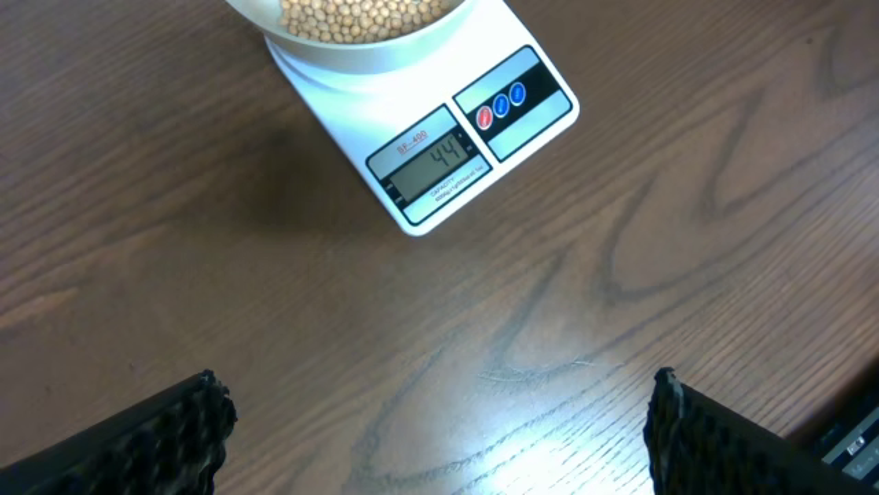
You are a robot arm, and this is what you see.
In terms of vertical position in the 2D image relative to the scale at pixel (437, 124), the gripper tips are further down.
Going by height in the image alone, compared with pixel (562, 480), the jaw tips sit higher.
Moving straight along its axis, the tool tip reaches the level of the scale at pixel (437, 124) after 9.2 inches.
